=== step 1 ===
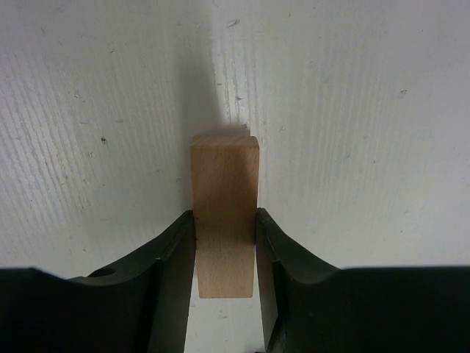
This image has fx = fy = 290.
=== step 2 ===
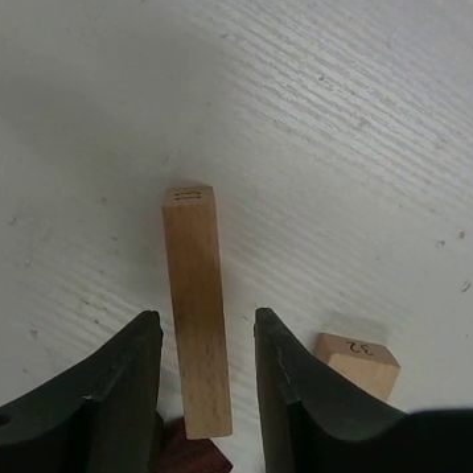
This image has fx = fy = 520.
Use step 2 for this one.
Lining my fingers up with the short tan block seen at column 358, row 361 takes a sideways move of five centimetres right.
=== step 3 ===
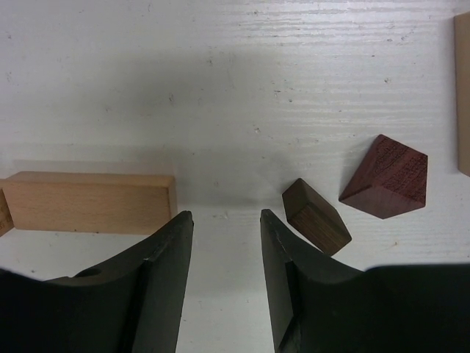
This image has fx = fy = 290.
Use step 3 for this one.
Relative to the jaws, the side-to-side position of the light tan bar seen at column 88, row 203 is seven centimetres left.
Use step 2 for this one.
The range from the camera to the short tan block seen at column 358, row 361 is seventeen centimetres.
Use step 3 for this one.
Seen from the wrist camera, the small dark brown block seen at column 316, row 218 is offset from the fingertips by four centimetres right.
